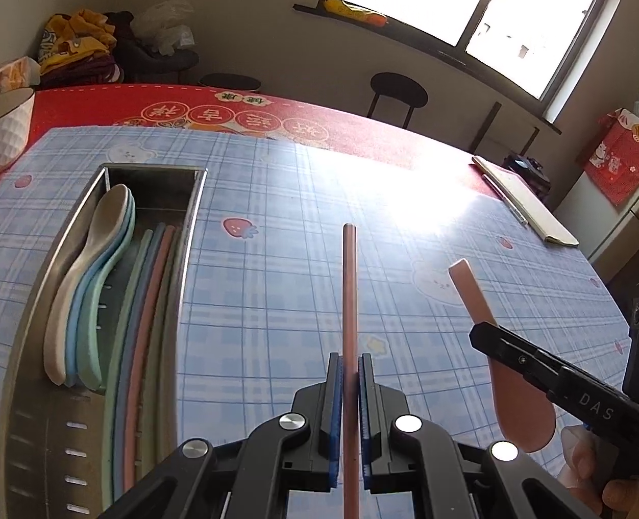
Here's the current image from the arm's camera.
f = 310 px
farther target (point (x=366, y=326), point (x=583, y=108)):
point (x=583, y=108)
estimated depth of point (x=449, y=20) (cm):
105.7
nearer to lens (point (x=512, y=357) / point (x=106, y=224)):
point (x=512, y=357)
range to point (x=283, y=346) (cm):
19.2
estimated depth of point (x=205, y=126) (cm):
37.9
